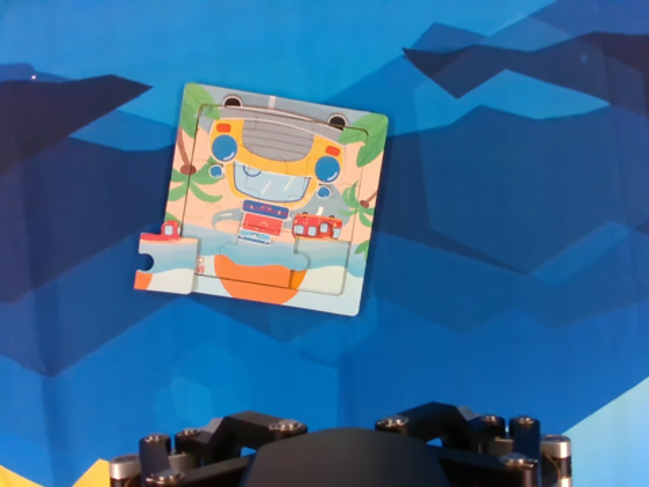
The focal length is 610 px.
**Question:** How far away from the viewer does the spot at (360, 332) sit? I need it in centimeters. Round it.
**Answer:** That's 45cm.

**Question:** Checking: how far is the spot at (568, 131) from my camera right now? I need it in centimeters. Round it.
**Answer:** About 44cm.

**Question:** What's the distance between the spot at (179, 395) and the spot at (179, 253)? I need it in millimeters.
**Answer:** 103mm

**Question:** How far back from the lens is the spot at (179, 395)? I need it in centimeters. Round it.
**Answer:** It's 45cm away.

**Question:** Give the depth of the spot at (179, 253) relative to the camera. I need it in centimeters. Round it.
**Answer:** Estimated at 45cm.

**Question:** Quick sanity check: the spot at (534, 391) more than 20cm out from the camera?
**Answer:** yes

